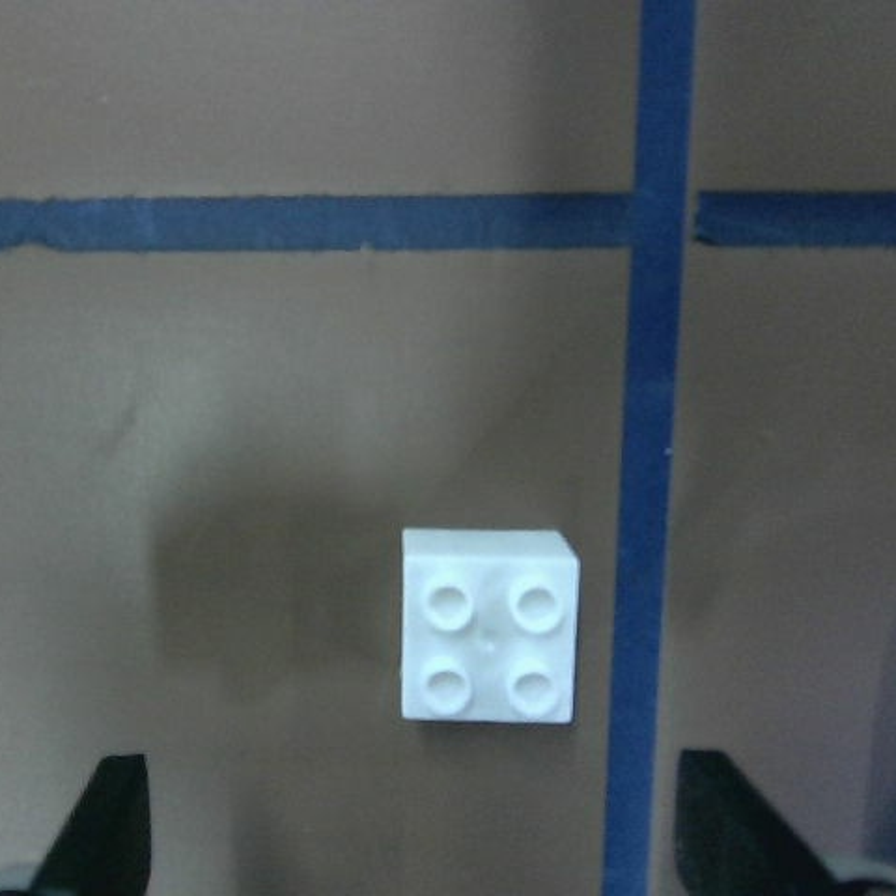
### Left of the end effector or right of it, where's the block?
Right for the block.

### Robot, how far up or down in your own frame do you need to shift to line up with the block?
32mm up in the tool frame.

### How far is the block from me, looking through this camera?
It's 154mm away.

